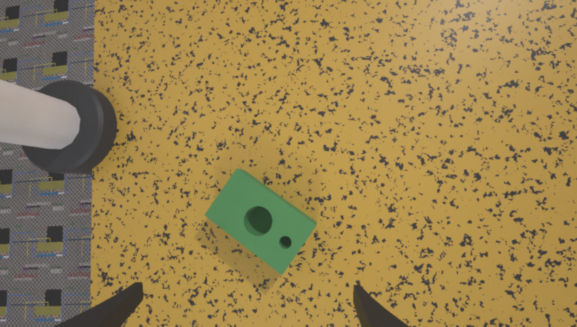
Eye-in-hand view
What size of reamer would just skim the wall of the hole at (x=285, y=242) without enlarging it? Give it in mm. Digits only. 10
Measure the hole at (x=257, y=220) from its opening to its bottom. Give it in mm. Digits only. 19
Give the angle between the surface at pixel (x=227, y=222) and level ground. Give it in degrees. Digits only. 0
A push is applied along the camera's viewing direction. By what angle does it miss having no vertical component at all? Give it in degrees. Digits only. 81
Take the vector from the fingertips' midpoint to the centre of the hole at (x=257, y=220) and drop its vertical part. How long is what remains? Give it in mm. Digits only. 28
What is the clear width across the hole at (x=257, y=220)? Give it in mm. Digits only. 24
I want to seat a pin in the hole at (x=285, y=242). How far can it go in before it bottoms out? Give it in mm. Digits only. 14
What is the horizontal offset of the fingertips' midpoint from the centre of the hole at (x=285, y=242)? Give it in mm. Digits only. 2
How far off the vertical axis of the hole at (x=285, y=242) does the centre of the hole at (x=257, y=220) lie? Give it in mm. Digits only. 28
